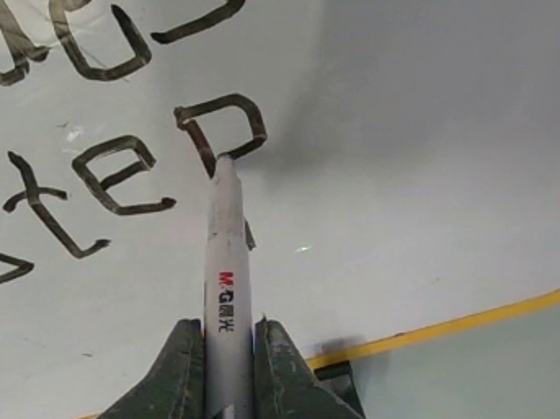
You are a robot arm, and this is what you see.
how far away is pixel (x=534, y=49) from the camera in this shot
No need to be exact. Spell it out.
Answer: One hundred sixty-seven millimetres
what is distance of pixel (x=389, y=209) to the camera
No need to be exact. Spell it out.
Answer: One hundred ninety-five millimetres
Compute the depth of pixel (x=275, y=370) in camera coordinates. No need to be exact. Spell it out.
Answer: One hundred seven millimetres
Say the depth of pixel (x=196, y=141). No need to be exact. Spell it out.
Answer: One hundred seventy-three millimetres
